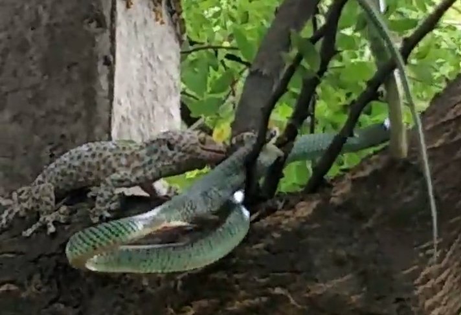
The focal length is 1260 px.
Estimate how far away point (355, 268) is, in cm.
104.5
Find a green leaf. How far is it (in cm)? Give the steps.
Position in the image: (306, 51)
Edge pixels: (292, 30), (318, 68)
Apparent span = √((318 − 292)² + (68 − 30)²) = 46 px
Real span ≈ 3.7 cm
Distance = focal length × real span ÷ apparent span = 1260 × 3.7 ÷ 46 = 101.3 cm
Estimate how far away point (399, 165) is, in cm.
106.9
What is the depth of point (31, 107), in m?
1.359
